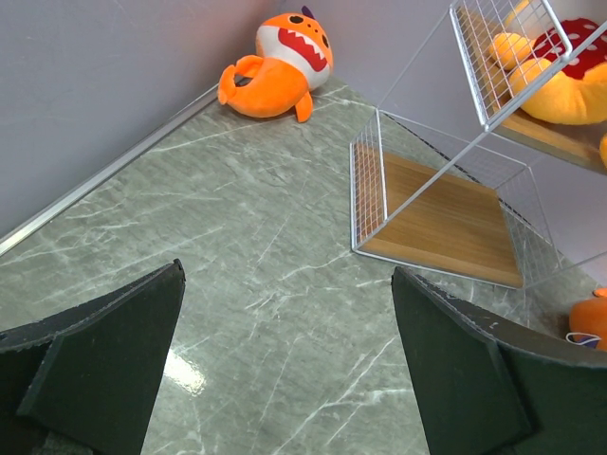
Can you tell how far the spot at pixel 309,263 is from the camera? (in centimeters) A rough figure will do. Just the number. 47
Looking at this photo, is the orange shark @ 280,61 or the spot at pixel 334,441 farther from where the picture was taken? orange shark @ 280,61
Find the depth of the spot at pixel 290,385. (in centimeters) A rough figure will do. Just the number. 39
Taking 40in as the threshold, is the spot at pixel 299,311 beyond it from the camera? no
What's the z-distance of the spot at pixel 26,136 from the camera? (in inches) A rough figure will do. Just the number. 13
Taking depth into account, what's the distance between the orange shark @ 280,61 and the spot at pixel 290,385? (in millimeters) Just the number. 423
